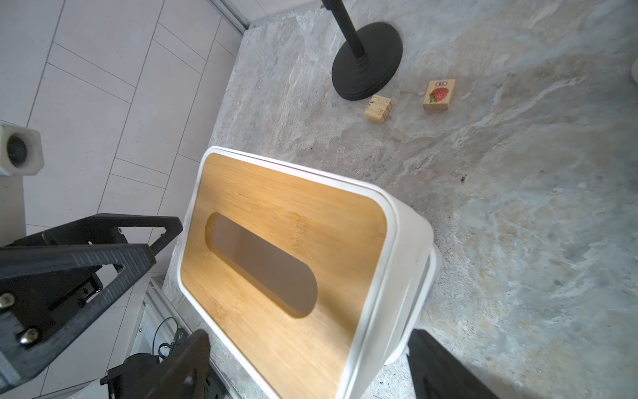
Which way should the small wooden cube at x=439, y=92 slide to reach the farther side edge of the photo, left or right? left
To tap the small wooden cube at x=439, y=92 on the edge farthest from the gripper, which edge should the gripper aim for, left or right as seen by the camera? right
